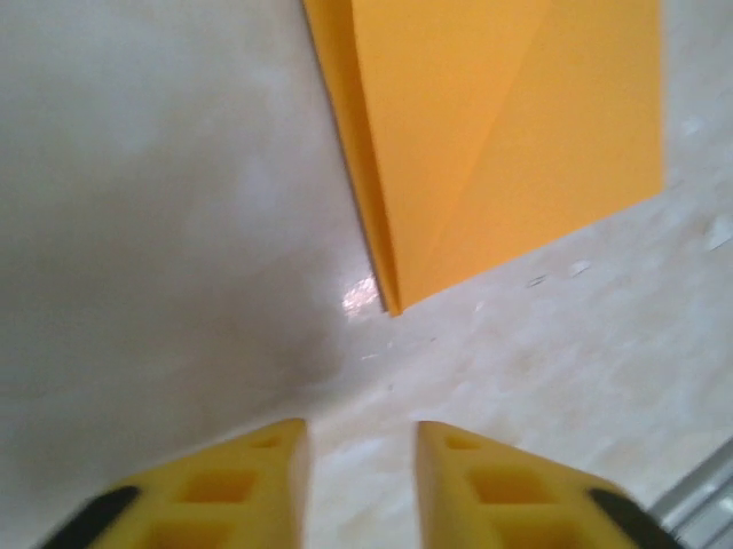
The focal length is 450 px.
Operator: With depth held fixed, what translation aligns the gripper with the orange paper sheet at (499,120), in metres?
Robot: 0.033 m right, 0.059 m up
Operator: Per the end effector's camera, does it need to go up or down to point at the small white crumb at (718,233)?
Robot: up
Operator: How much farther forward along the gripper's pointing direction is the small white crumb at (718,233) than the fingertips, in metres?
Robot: about 0.076 m
